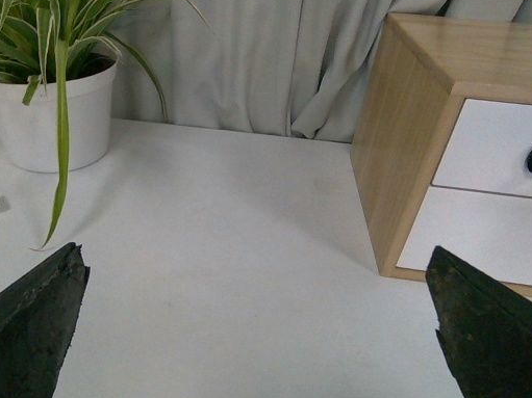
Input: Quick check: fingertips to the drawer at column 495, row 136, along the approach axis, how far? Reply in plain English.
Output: Measured along the approach axis, the fingertips are short of the drawer at column 495, row 136 by 21.4 cm.
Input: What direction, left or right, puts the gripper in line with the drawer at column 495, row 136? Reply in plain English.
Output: In this image, the drawer at column 495, row 136 sits on the gripper's right.
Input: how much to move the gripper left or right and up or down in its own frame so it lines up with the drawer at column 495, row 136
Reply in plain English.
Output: The in-plane displacement from the gripper axis to the drawer at column 495, row 136 amounts to 20.8 cm to the right and 6.2 cm down.
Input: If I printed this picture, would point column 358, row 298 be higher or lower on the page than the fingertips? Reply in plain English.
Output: Point column 358, row 298 is lower in the picture.
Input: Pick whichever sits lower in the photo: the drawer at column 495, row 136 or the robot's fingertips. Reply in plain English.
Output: The robot's fingertips are lower in the photo.
